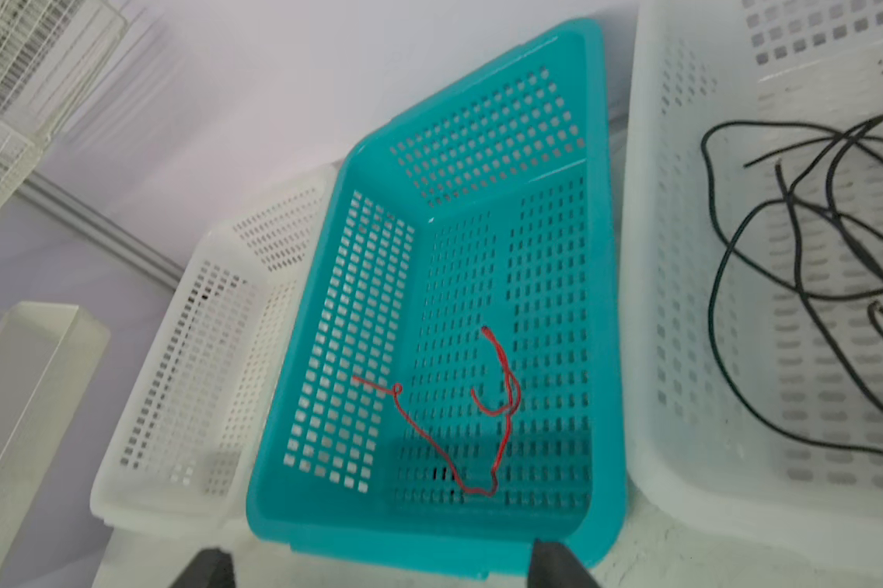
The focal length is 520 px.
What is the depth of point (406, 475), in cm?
41.6
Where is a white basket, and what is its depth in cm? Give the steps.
Pixel: (179, 459)
Endpoints: (158, 532), (248, 211)
Size in pixels = √((248 - 158)² + (532 - 211)²) = 333 px
Physical size ≈ 36.0 cm
Distance from the camera = focal length × physical size / size in pixels = 520 × 36.0 / 333 = 56.2 cm
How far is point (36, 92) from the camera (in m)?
0.568
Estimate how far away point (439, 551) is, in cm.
25.3
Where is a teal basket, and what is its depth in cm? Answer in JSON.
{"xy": [469, 217], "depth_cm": 51.8}
